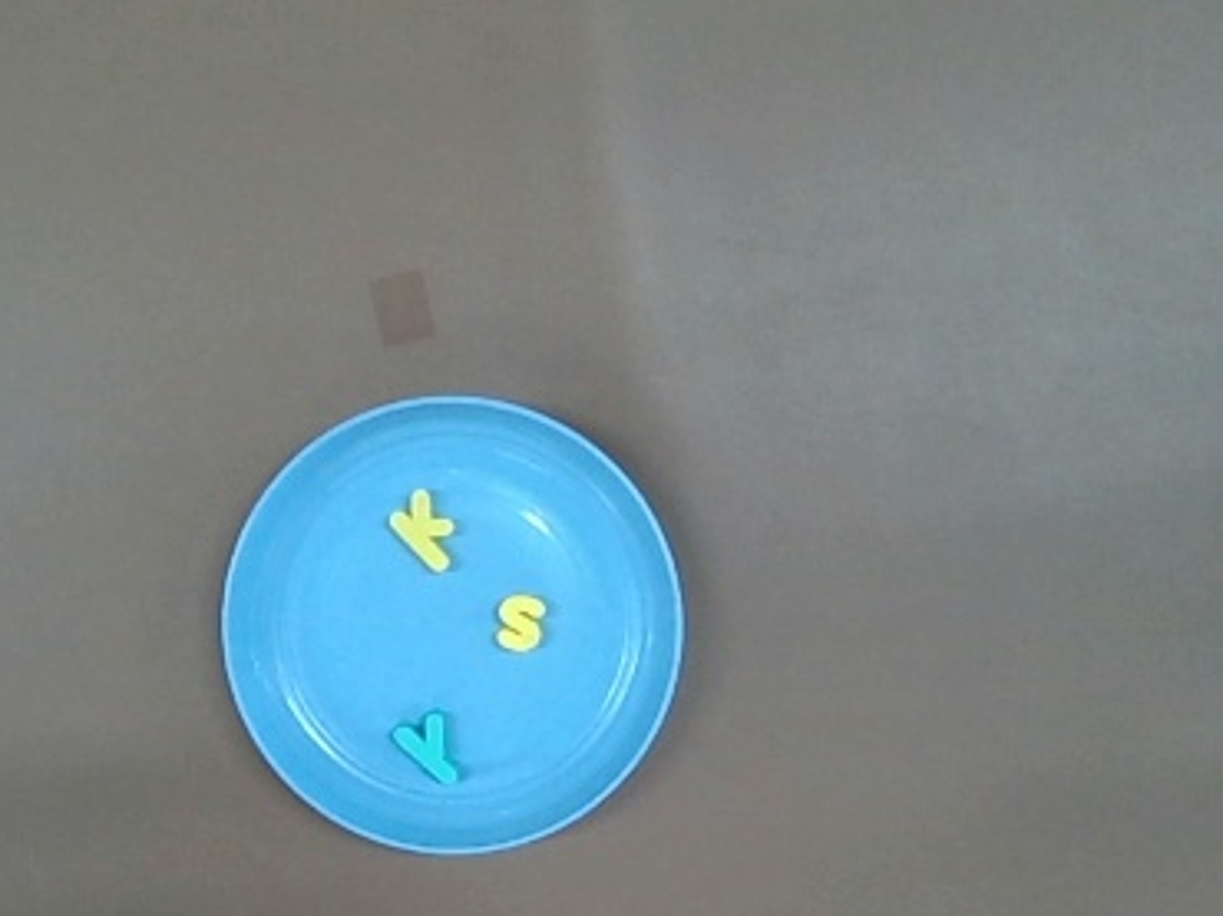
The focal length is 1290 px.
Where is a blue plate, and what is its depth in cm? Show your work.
Position in the image: (444, 527)
Opposite edges: (223, 624), (682, 624)
Span in pixels = 682 - 223 = 459 px
True span: about 19.8 cm
Distance = focal length * true span / span in pixels = 1290 * 19.8 / 459 = 55.6 cm
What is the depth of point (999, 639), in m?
0.57
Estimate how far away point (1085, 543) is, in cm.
56.1
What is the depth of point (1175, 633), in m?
0.56
